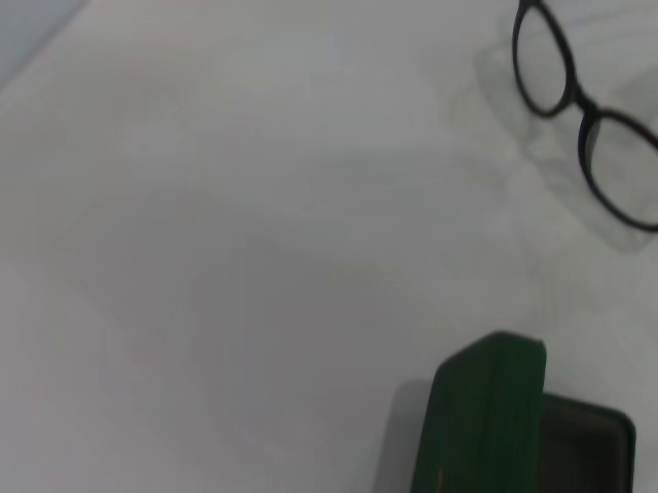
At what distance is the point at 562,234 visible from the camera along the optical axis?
313 millimetres

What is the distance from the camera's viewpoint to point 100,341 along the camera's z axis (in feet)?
1.004

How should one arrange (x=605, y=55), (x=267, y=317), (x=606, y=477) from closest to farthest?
(x=606, y=477) < (x=267, y=317) < (x=605, y=55)

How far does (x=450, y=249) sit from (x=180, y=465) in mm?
163

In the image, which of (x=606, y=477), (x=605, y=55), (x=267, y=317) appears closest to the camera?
(x=606, y=477)

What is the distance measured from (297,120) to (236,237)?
0.080 m

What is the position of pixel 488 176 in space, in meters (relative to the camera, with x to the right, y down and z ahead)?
(0.088, -0.039, 0.331)

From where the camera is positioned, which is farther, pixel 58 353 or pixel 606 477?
pixel 58 353

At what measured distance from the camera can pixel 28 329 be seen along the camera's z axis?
1.024 feet

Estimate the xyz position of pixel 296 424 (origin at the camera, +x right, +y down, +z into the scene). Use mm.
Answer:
(-11, 79, 281)

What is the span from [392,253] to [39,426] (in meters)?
0.185

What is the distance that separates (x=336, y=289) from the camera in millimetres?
309

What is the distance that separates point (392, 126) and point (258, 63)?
9.3 cm

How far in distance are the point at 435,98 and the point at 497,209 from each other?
0.079m

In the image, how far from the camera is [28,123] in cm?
37.0

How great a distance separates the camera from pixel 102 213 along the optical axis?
13.36 inches

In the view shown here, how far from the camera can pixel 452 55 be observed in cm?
37.0

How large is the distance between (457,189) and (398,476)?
14.7 centimetres

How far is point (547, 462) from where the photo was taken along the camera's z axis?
0.261 metres

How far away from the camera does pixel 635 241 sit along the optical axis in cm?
30.9

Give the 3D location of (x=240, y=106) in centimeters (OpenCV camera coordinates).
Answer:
(-4.8, -8.3, 36.5)

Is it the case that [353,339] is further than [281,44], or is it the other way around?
[281,44]
